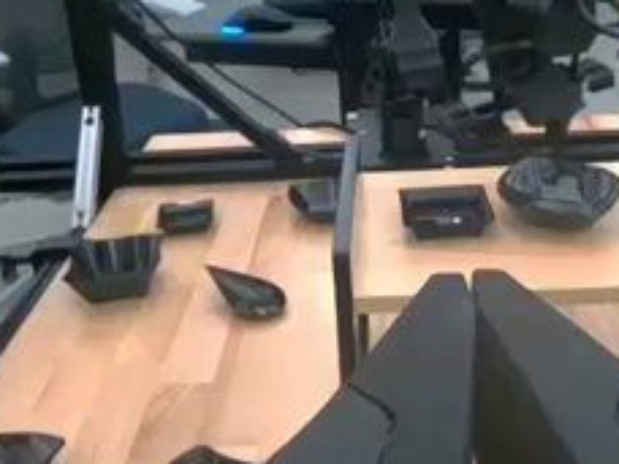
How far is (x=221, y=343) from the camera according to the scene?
30.57 inches

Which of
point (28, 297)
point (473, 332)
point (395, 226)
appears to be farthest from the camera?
point (28, 297)

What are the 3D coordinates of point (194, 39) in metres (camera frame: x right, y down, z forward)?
(-0.192, -0.328, 1.503)

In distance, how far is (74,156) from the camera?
3.670 feet

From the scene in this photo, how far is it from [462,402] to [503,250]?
51.2cm

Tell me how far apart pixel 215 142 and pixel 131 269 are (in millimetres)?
333

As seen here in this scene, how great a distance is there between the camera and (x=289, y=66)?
58.14 inches

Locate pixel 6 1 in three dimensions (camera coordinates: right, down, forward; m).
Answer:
(-0.721, -0.557, 2.156)

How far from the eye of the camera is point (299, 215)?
0.98m

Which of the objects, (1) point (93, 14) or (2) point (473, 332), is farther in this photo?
(1) point (93, 14)

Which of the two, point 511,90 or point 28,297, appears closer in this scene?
point 511,90

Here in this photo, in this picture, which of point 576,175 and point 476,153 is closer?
point 576,175

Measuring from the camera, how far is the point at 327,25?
147.8 centimetres

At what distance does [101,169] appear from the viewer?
106.5 centimetres

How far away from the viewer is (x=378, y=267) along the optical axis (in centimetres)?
56.5

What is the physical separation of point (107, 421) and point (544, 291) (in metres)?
0.35

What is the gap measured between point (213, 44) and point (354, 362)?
40.69 inches

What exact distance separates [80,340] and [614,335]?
457 millimetres

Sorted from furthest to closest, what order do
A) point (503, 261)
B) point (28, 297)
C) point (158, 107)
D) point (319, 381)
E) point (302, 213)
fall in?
point (158, 107), point (302, 213), point (28, 297), point (319, 381), point (503, 261)

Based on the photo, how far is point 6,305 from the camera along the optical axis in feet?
2.86

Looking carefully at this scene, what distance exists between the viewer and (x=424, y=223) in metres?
0.60

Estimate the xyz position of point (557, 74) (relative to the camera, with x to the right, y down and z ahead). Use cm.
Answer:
(22.9, -14.4, 78.7)

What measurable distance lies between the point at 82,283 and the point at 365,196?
1.078ft
